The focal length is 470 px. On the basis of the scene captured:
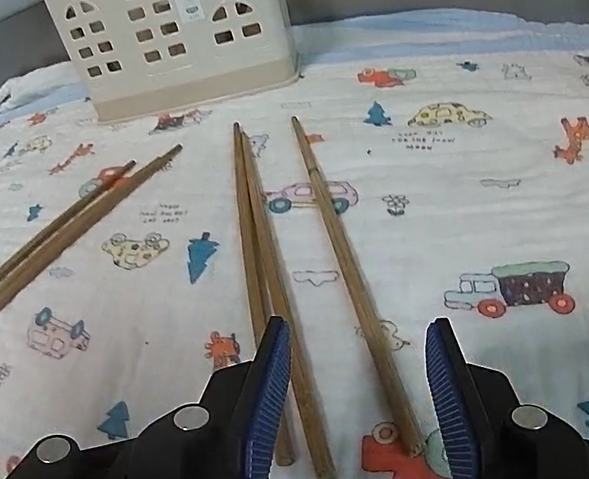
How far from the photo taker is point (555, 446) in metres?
0.065

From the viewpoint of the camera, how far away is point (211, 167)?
0.992 ft

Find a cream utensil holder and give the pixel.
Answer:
[171,38]

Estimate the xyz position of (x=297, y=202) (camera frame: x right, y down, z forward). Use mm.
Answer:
(1, -21, 261)

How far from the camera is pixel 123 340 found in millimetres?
220

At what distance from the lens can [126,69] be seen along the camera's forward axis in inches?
14.04

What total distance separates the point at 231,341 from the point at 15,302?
0.529 feet

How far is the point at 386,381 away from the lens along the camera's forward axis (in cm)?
17.2

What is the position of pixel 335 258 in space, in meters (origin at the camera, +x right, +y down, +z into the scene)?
(0.020, 0.009, 0.226)

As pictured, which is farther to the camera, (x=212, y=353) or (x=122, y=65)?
(x=122, y=65)

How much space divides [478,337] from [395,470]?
64mm

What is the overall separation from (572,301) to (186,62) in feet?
1.045

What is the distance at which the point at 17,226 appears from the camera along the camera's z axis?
0.320 m

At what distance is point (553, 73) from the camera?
29.7 cm

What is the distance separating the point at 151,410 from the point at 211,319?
5.2 cm

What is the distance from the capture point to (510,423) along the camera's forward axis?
7.3 cm

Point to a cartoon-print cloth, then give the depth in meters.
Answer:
(583, 230), 0.197 meters

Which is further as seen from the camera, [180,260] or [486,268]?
[180,260]

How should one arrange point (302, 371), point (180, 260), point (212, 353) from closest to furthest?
point (302, 371) → point (212, 353) → point (180, 260)
